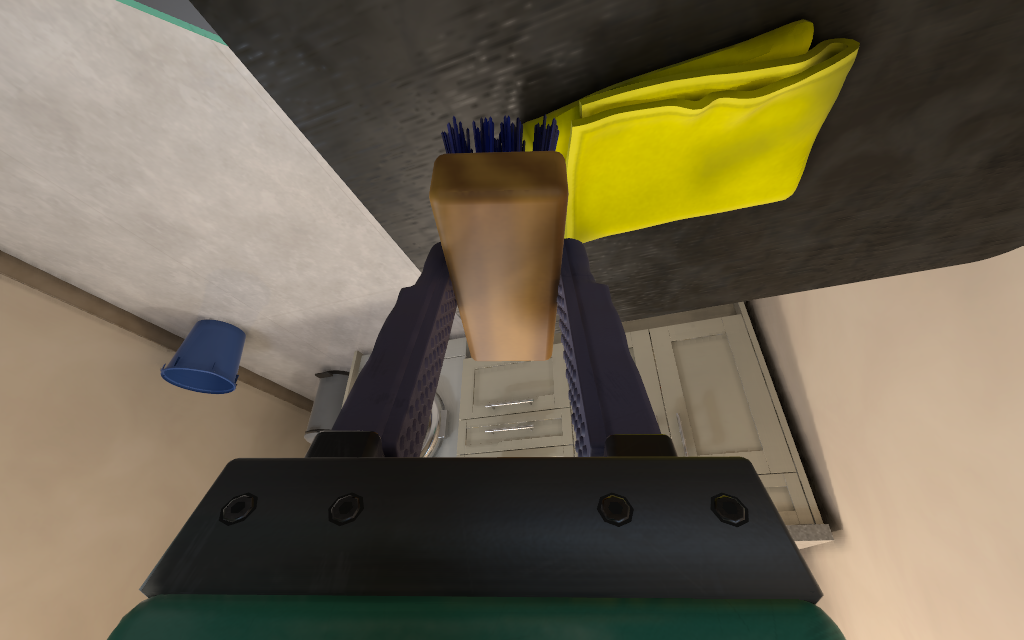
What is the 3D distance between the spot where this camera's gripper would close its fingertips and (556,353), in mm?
1585

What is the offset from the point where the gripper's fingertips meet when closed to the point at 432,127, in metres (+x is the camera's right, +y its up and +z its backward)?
(-0.057, 0.116, -0.135)

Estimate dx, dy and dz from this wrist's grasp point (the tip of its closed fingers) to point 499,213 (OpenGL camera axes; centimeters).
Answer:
(-0.2, 0.4, 5.6)

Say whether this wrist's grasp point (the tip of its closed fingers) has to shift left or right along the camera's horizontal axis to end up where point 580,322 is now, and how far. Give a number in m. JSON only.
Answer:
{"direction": "right", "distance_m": 0.020}

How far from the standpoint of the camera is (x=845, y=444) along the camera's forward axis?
1012 millimetres

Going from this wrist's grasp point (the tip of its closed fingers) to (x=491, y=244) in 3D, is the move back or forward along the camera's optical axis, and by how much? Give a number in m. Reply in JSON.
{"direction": "back", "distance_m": 0.046}

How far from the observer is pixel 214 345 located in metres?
1.816

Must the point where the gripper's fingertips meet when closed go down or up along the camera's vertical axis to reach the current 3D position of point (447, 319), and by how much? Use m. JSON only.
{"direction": "down", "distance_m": 0.024}

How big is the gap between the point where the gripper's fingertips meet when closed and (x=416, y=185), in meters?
0.215

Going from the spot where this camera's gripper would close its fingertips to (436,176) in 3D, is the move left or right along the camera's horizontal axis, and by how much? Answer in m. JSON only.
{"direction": "left", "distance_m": 0.018}

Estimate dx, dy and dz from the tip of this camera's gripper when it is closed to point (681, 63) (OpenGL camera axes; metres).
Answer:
(0.107, 0.135, -0.089)

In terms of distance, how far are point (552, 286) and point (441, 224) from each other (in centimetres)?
4.3

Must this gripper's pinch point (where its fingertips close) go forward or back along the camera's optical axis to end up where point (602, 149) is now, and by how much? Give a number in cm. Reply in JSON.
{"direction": "forward", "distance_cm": 12.7}

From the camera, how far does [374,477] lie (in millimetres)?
61

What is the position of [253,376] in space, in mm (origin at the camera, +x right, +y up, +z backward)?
(-1473, -322, -2352)

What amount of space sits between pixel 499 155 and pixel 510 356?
0.302 ft

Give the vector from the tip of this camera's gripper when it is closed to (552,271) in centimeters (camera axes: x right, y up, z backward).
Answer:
(1.4, -0.9, 3.6)

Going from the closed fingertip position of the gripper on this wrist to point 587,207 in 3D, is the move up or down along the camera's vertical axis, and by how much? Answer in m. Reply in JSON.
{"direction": "up", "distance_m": 0.067}

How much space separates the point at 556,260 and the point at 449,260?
0.108 feet

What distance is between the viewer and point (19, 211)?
1.327m
